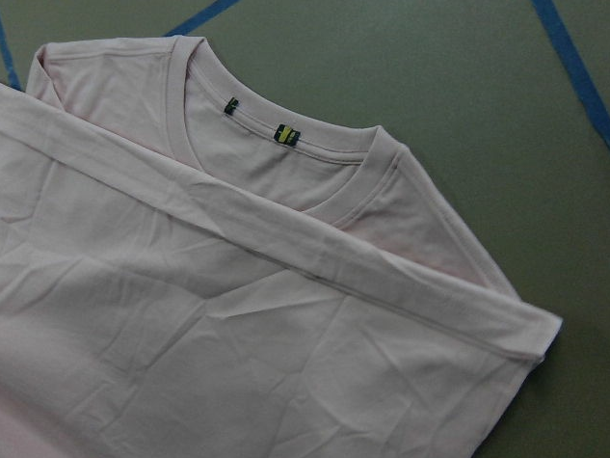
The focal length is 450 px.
(1) The spot at column 519, row 305 nearer to the lens than the spot at column 230, row 172? Write 1 for yes and 0 for no.
Solution: 1
(2) How far off is the spot at column 513, row 348 from whoever took this picture? No need to be exact.
Solution: Close to 26 cm.
(3) How far away does the spot at column 214, row 255 sit from the point where this was shot? No need to be exact.
Solution: 32 cm or so.
(4) Quick one: the spot at column 62, row 28 nearer the lens than the spot at column 407, row 177? Write 1 for yes and 0 for no.
Solution: 0
(5) What's the distance from my viewpoint to the spot at column 256, row 98? No need to be exact.
Solution: 32 cm.
(6) How far is it from the spot at column 214, row 255 over to the spot at column 62, row 28? No need to be exact.
Solution: Looks like 24 cm.
